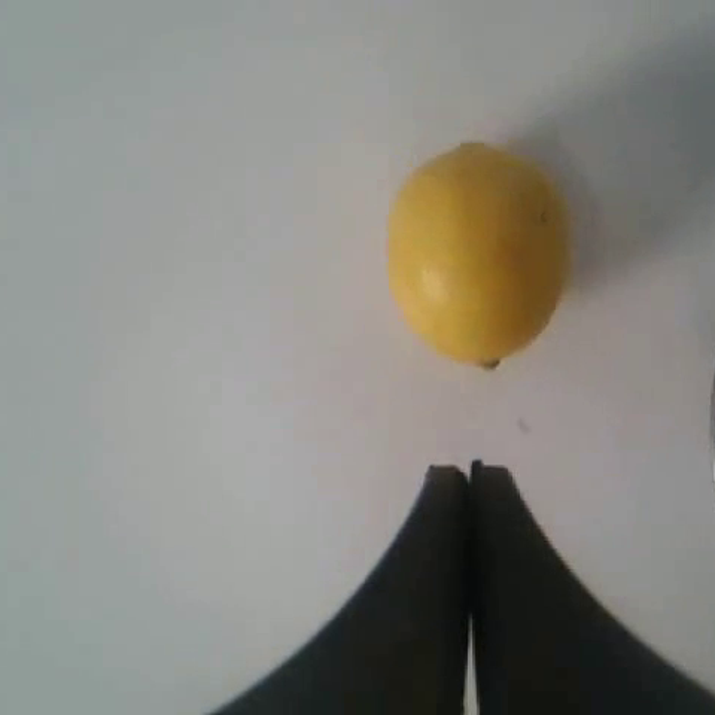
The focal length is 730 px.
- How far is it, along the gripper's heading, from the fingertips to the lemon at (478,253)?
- 0.099 meters
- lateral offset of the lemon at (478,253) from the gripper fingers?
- right 0.004 meters
